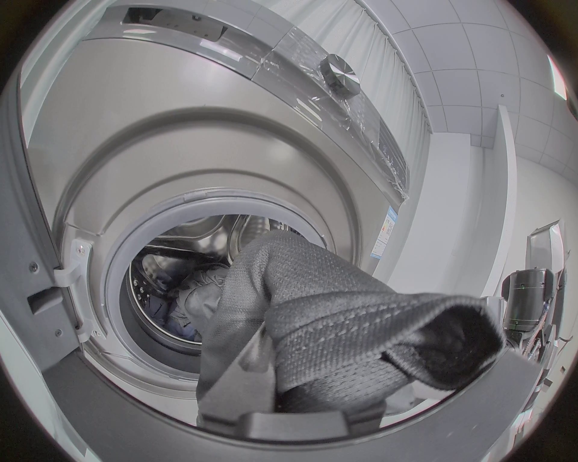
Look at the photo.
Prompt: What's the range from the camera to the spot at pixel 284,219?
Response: 16.9 centimetres

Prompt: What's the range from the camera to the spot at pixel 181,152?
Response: 10.5 centimetres

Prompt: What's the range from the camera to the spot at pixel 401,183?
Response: 26.7 centimetres

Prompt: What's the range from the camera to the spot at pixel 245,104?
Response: 11.0 centimetres

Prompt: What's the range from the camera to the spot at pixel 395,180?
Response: 25.2 centimetres

